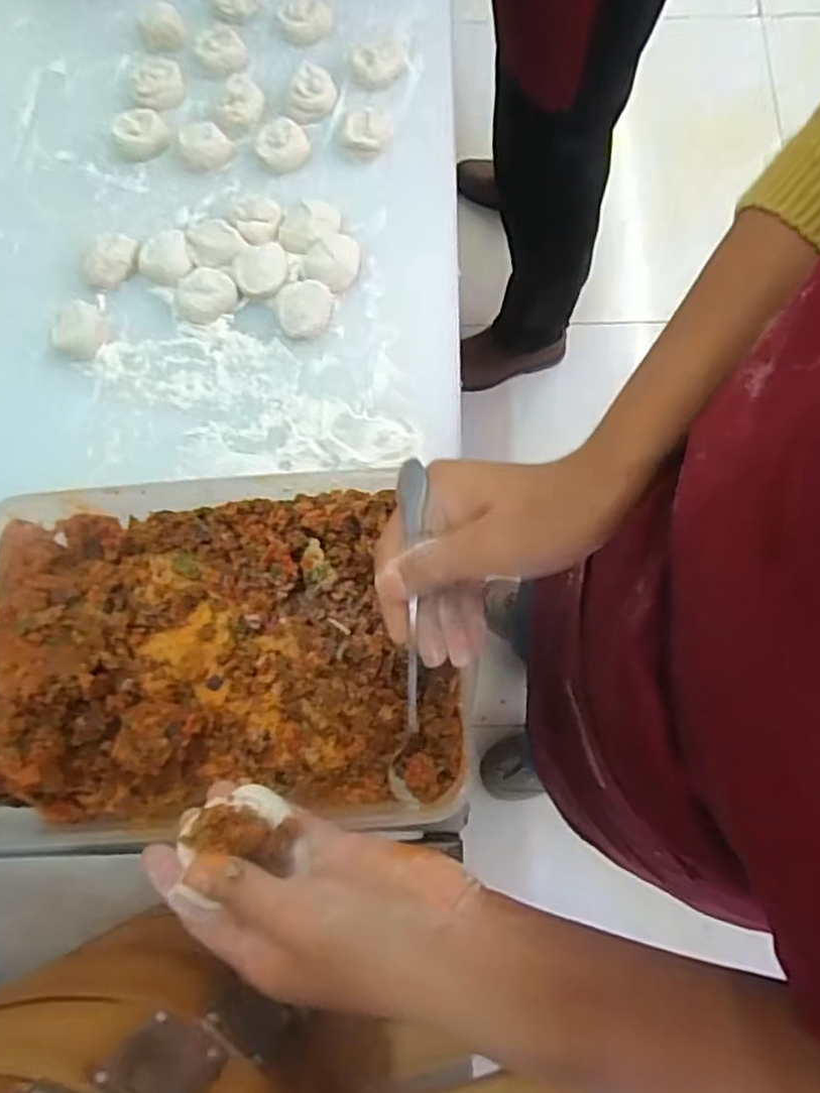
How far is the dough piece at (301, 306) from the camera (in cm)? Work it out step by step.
Endpoints: (274, 309), (334, 309)
Actual size ~ 4.6 cm
Size in the image = 334 - 274 = 60 px
Focal length ~ 710 px
Distance from the camera = focal length * actual size / size in the image = 710 * 4.6 / 60 = 54.4 cm
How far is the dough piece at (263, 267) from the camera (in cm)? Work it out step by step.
Endpoints: (232, 270), (289, 270)
Actual size ~ 4.4 cm
Size in the image = 289 - 232 = 57 px
Distance from the camera = focal length * actual size / size in the image = 710 * 4.4 / 57 = 54.8 cm
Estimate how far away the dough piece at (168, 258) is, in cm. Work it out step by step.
Endpoints: (165, 230), (165, 287)
Actual size ~ 4.4 cm
Size in the image = 287 - 230 = 57 px
Distance from the camera = focal length * actual size / size in the image = 710 * 4.4 / 57 = 54.8 cm
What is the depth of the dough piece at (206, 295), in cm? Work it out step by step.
Endpoints: (173, 295), (239, 296)
Actual size ~ 5.0 cm
Size in the image = sqrt((239 - 173)**2 + (296 - 295)**2) = 66 px
Distance from the camera = focal length * actual size / size in the image = 710 * 5.0 / 66 = 53.8 cm
